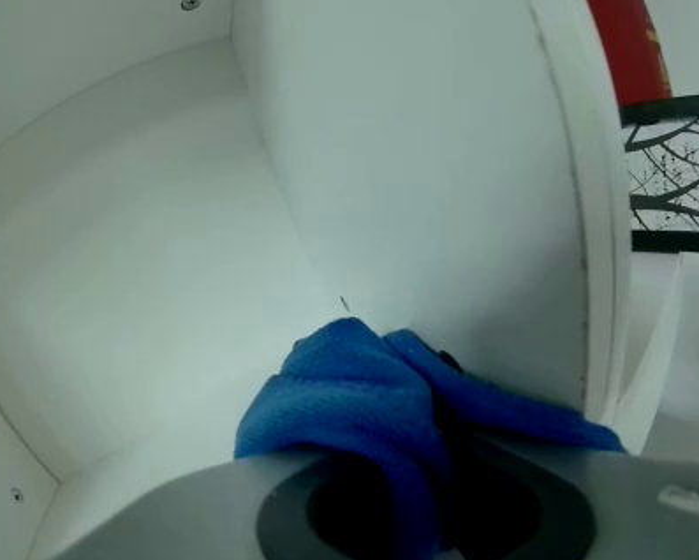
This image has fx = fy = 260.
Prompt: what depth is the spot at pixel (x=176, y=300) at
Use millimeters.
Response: About 229 mm.

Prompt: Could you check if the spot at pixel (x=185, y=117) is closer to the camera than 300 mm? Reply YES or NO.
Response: YES.

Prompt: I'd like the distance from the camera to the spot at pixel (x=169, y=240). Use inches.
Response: About 8.7 in.

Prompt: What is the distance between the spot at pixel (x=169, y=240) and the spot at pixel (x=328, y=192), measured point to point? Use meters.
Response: About 0.164 m.

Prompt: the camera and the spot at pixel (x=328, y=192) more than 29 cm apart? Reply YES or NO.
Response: NO.

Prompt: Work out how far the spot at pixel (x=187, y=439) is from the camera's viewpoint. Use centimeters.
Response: About 23.9 cm.

